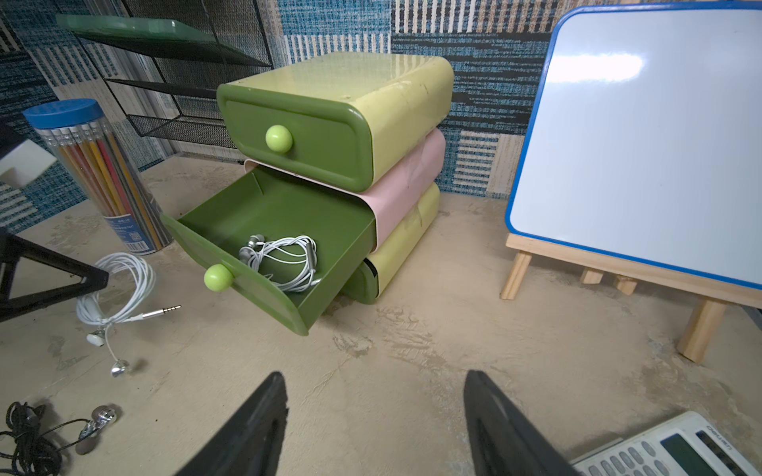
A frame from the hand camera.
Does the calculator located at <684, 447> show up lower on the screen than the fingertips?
Yes
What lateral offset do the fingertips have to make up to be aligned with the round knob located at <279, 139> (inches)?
Left: 3.7 inches
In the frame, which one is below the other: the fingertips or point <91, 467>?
Point <91, 467>
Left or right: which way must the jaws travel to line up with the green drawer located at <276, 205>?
Left
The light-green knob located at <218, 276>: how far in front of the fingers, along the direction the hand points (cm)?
13.5 centimetres
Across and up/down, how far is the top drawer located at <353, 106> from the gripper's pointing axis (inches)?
Left: 0.8 inches, then up: 3.1 inches
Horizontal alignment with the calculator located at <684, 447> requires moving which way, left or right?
Right
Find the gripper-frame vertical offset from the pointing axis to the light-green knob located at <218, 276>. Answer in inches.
Down: 2.0 inches
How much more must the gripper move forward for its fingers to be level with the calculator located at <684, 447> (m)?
0.064 metres
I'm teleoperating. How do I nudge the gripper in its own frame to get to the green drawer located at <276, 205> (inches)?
Left: 5.6 inches, then down: 1.7 inches, then forward: 11.4 inches
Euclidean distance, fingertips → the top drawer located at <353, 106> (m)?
0.185 metres
